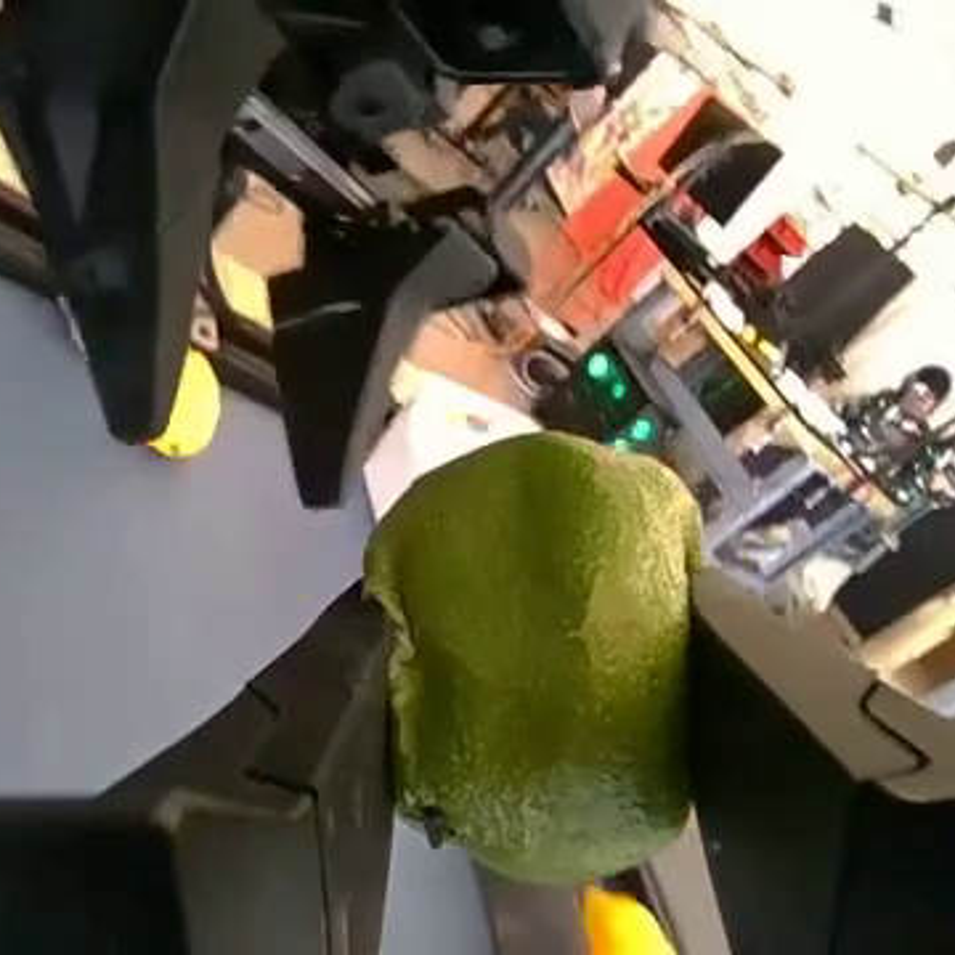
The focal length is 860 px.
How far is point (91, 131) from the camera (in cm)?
15.9
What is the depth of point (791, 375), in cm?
360.6
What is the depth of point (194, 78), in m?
0.151
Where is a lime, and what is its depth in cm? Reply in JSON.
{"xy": [545, 651], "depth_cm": 8.8}
